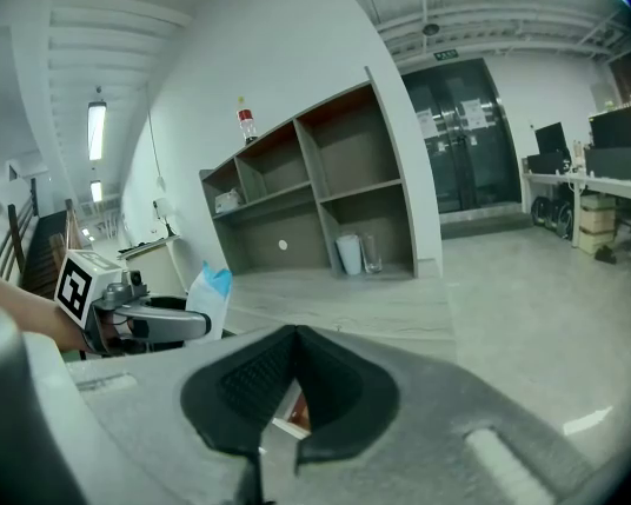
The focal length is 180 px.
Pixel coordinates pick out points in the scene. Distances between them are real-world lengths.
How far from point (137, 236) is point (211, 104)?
2740mm

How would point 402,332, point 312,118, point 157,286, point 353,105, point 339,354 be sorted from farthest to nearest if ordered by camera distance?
point 157,286 > point 312,118 > point 353,105 > point 402,332 > point 339,354

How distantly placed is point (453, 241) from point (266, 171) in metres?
2.724

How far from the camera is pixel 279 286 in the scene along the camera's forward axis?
0.682m

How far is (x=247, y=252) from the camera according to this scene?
987 mm

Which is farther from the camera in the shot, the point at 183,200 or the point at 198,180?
the point at 183,200

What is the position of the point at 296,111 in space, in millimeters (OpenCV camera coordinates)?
(-64, -537, 555)

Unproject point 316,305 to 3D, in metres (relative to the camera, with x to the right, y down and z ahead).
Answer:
(0.003, 0.150, 0.499)

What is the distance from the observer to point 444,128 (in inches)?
83.78

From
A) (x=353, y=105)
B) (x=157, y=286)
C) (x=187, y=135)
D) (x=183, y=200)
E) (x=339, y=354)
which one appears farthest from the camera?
(x=183, y=200)

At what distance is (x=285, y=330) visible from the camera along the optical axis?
0.345 feet

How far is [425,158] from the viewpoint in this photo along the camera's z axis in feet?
1.527

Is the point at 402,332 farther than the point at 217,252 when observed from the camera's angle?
No

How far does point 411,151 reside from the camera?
47.4 centimetres

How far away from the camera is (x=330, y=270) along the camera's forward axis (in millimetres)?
716

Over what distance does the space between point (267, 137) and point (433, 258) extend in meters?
0.723

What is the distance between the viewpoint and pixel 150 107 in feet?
3.325

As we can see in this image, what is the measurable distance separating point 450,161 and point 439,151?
239 millimetres

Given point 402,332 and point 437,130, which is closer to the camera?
point 402,332

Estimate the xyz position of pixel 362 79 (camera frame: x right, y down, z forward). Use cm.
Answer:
(17.0, -56.3, 42.8)

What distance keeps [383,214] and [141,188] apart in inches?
105.79

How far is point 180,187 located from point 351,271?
1386mm

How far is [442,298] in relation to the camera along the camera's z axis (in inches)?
14.82
